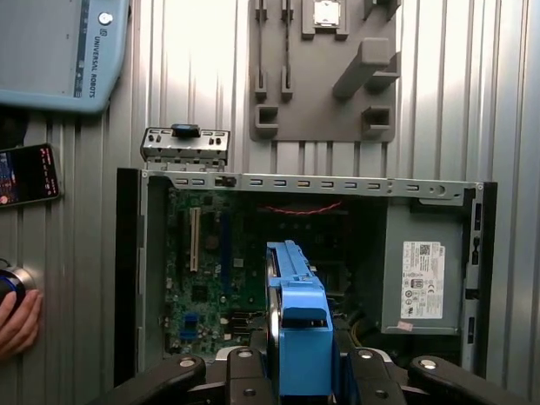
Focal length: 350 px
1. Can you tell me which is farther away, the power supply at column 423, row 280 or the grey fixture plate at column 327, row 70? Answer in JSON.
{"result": "grey fixture plate"}
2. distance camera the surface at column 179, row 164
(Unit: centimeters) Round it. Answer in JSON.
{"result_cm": 36}
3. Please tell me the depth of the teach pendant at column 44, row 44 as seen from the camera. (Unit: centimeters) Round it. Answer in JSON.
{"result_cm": 45}
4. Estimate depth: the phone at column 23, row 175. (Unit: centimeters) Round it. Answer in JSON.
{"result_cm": 47}
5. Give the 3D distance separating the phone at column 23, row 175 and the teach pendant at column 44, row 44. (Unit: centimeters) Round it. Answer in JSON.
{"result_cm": 18}
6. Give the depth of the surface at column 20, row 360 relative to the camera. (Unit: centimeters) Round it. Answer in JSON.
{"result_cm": 49}
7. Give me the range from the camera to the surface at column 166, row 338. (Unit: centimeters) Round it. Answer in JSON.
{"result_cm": 47}
